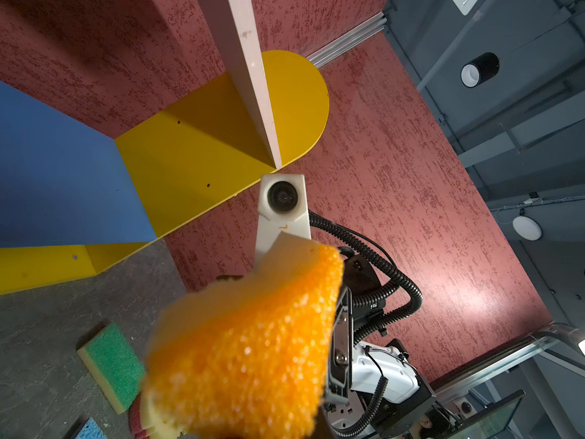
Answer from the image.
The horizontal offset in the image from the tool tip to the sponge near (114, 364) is 26.2 centimetres left.
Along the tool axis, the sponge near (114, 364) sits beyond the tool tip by 20.2 centimetres.
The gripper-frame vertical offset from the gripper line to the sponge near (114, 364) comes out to 29.4 centimetres down.
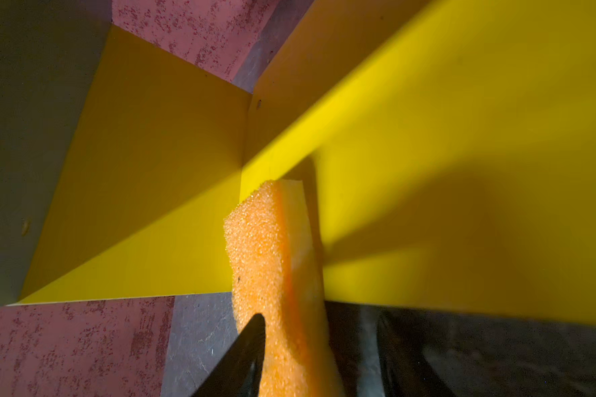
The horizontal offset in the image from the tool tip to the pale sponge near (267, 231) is 2.4 centimetres left.
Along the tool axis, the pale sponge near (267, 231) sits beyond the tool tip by 3.5 centimetres.
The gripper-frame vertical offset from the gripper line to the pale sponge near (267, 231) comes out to 2.0 centimetres up.
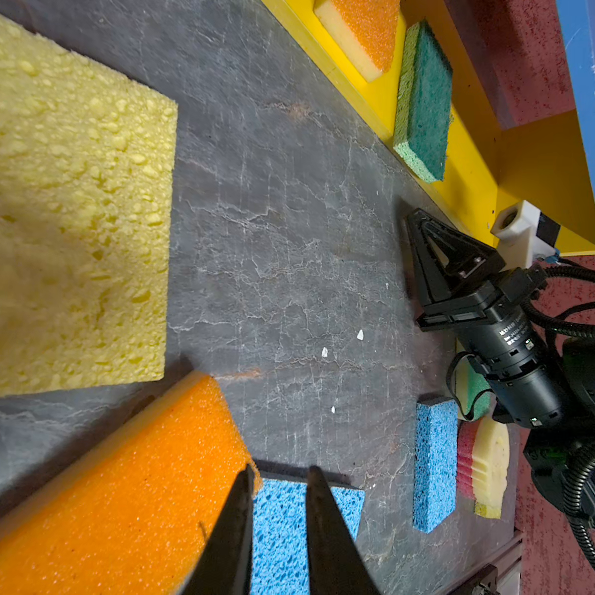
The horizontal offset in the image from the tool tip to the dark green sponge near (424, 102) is 13.4 centimetres right.
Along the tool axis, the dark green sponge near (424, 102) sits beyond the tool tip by 27.9 centimetres.
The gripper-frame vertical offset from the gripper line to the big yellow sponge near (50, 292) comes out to 3.4 centimetres up.
